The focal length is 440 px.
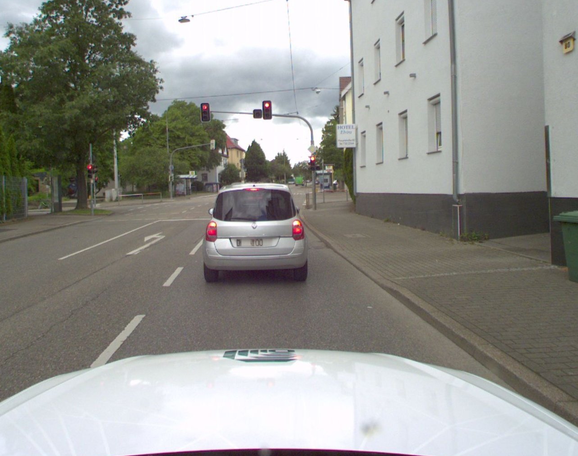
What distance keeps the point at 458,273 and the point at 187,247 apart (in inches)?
252

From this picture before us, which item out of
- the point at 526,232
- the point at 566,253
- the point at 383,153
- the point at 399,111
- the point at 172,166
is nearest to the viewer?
the point at 566,253

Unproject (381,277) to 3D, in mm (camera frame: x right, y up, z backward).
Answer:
(1410, -730, -7077)

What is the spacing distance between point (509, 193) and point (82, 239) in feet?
39.9

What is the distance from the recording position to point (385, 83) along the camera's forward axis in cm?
1501

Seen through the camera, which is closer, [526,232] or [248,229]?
[248,229]

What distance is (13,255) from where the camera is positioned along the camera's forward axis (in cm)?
1049

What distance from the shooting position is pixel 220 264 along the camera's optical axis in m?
6.61

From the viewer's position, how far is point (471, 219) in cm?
1023

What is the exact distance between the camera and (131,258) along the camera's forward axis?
29.8ft

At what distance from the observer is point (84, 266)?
847 cm

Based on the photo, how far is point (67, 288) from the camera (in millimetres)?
6578

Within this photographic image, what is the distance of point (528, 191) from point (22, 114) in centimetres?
3152

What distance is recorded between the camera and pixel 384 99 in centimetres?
1510

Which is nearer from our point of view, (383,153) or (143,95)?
(383,153)

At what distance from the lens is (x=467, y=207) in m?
10.2

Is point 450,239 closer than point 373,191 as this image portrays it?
Yes

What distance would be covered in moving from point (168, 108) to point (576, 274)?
72.9 metres

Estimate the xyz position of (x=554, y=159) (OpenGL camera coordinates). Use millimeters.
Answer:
(4073, 1079, -7069)

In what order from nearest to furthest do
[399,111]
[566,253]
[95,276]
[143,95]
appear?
[566,253] → [95,276] → [399,111] → [143,95]

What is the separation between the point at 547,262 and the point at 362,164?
11.7m

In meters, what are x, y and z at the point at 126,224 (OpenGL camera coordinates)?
(-7.02, 0.17, -18.24)

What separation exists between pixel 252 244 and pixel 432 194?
679cm
